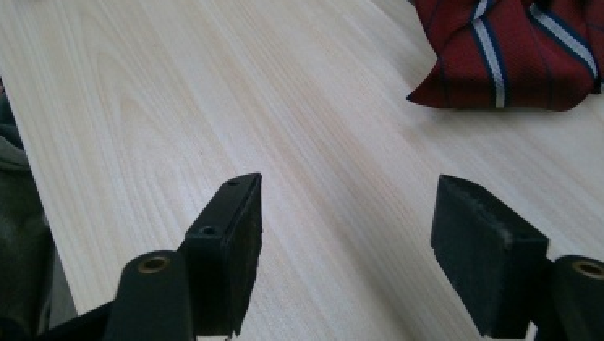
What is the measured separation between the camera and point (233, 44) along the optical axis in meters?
0.202

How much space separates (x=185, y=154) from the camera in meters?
0.189

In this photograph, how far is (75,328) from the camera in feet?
0.202

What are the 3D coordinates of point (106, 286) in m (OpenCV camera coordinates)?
(-0.098, 0.058, 0.178)

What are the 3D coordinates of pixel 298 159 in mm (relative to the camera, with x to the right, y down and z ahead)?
(-1, -6, 173)

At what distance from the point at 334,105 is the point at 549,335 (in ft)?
0.439

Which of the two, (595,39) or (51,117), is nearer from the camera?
(595,39)

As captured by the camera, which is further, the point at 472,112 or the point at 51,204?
the point at 51,204

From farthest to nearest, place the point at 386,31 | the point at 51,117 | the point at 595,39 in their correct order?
the point at 51,117 → the point at 386,31 → the point at 595,39

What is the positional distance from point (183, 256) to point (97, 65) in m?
0.204

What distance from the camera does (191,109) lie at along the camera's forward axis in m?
0.196

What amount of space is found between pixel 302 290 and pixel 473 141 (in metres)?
0.101

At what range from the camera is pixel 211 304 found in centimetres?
7.1

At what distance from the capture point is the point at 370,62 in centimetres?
17.9

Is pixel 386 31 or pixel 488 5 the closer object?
pixel 488 5

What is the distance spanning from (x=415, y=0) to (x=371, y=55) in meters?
0.038

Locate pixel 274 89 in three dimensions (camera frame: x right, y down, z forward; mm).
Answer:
(-14, -43, 187)

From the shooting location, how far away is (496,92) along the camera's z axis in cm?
13.8

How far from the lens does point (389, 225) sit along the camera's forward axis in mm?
154

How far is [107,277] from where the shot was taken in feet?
0.589

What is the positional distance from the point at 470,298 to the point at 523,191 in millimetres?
85

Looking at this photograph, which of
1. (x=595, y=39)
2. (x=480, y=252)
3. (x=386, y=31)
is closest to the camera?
(x=480, y=252)

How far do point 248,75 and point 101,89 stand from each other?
0.096 m
